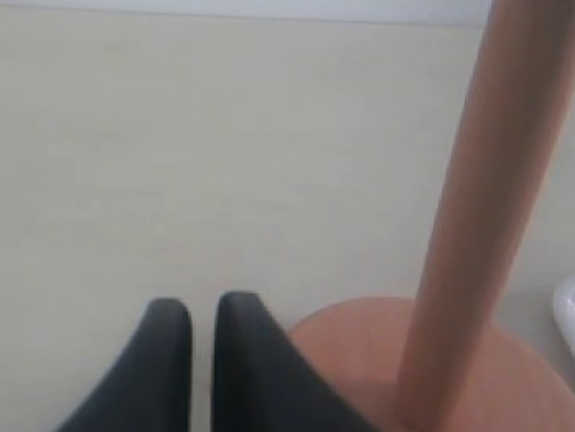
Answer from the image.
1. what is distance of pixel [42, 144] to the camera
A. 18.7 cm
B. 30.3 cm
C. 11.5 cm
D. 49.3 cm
D. 49.3 cm
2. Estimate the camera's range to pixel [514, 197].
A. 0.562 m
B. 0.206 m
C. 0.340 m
B. 0.206 m
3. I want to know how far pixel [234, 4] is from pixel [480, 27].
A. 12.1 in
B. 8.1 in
B. 8.1 in
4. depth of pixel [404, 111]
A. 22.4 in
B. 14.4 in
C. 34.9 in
A. 22.4 in
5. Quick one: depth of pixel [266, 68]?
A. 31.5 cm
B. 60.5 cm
B. 60.5 cm
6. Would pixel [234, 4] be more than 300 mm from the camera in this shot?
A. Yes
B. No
A. Yes
